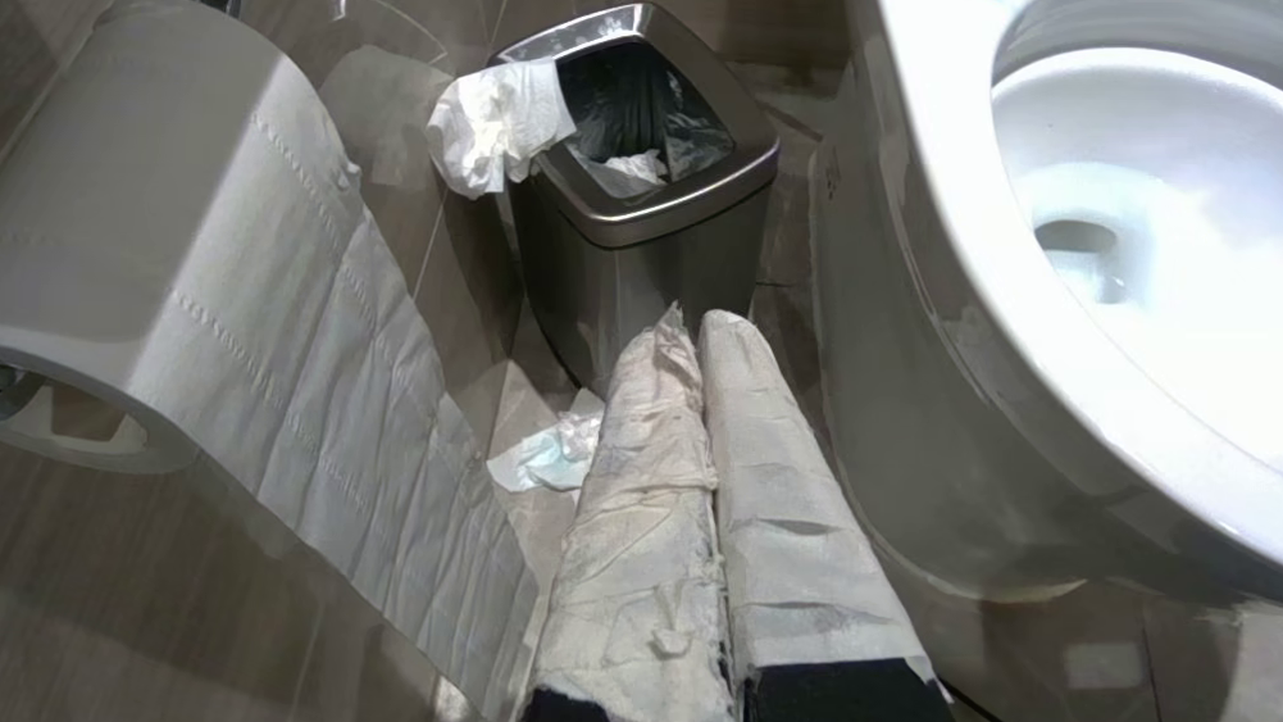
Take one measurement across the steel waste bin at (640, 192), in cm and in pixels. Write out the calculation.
Physical size ≈ 22.3 cm
Edge pixels: (513, 216), (777, 168)
Apparent size = √((777 - 513)² + (216 - 168)²) = 268 px
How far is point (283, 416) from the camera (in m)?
0.23
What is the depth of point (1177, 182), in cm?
62.0
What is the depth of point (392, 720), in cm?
62.0
